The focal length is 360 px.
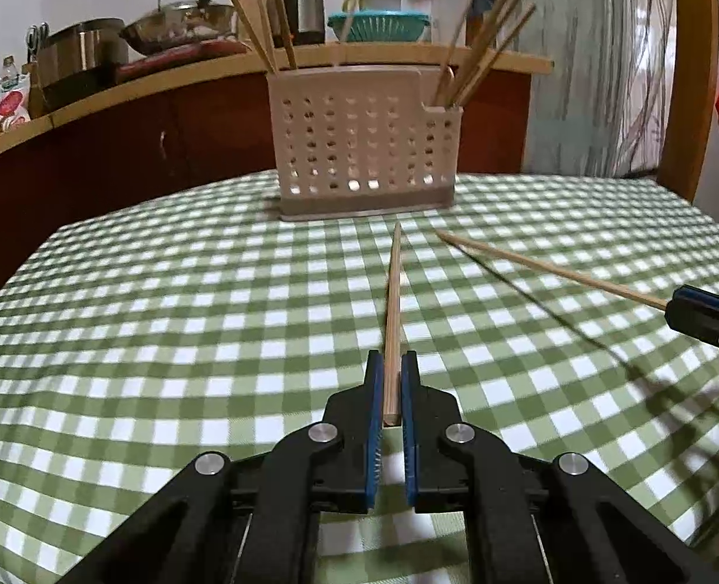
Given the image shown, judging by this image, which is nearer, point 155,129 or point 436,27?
point 155,129

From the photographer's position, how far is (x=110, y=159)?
625 mm

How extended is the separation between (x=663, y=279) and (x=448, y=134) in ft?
0.814

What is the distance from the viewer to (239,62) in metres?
0.540

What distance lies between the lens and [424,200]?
0.355 meters

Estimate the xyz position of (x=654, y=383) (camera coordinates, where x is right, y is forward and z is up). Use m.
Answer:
(0.172, 0.157, -0.058)

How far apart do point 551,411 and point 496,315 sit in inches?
3.12

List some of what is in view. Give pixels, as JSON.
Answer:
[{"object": "chopstick", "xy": [393, 317]}]

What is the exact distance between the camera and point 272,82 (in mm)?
270

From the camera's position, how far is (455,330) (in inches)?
8.42

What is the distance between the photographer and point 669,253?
0.275 metres

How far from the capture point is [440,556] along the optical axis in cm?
10.9

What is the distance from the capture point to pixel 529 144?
145.9 cm

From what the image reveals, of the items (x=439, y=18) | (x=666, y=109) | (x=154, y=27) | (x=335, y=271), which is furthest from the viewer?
(x=666, y=109)

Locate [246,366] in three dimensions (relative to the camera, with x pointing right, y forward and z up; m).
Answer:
(-0.064, 0.197, -0.042)

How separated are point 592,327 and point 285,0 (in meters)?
0.818

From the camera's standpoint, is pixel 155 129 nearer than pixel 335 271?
No

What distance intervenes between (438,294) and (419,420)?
16.5 cm
